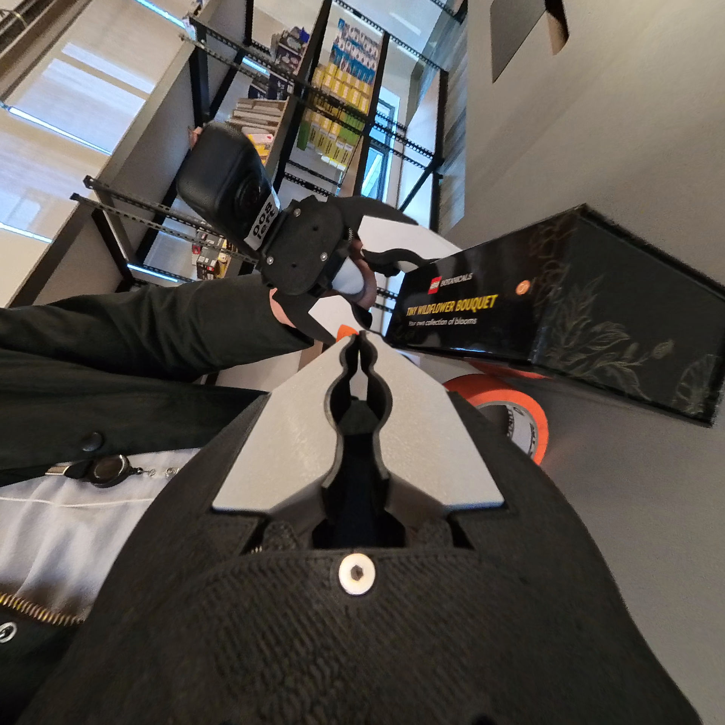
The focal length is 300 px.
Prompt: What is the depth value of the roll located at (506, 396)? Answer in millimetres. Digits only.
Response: 166

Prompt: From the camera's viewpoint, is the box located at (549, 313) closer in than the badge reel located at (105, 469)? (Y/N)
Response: Y

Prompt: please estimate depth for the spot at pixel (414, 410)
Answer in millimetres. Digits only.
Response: 89

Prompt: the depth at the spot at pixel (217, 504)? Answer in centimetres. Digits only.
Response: 6.5

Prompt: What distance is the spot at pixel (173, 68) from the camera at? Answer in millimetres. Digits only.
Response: 1657

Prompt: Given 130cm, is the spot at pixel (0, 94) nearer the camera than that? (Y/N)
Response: N

